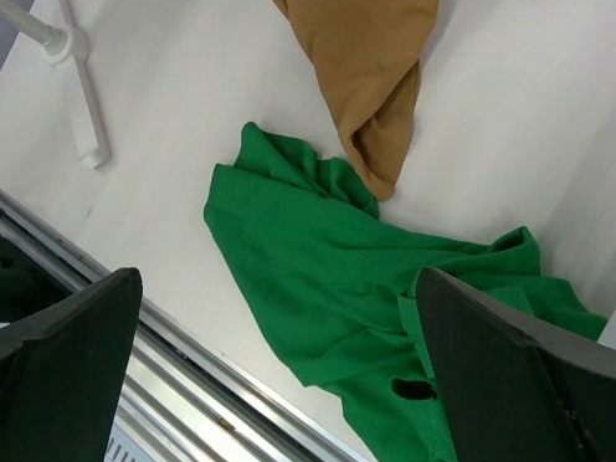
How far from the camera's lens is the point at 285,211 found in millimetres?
436

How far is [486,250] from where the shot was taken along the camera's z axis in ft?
1.28

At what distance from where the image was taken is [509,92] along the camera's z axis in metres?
0.41

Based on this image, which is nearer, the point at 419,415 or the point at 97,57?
the point at 419,415

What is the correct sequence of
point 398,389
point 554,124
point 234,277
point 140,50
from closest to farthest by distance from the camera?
point 398,389, point 554,124, point 234,277, point 140,50

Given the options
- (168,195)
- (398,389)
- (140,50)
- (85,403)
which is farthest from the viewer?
(140,50)

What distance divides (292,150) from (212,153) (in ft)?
0.31

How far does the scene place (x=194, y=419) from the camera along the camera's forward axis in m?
0.47

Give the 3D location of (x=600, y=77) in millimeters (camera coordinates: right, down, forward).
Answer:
(227, -119, 383)

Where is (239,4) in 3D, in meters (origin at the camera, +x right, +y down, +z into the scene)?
(-0.076, -0.250, 0.523)

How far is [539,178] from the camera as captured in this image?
15.27 inches

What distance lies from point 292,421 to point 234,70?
13.99 inches

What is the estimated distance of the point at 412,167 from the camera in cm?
42.6

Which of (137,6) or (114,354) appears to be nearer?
(114,354)

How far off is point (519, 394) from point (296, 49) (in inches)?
17.83

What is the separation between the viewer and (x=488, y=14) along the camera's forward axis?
0.42 meters

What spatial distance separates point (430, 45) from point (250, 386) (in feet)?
1.16

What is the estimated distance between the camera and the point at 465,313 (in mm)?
116

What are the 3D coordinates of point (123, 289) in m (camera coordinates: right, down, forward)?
(-0.051, 0.016, 0.133)

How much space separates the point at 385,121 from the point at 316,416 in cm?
26.2

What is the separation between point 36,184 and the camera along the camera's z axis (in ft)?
1.97

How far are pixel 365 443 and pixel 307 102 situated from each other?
0.31 metres

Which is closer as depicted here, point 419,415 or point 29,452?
point 29,452
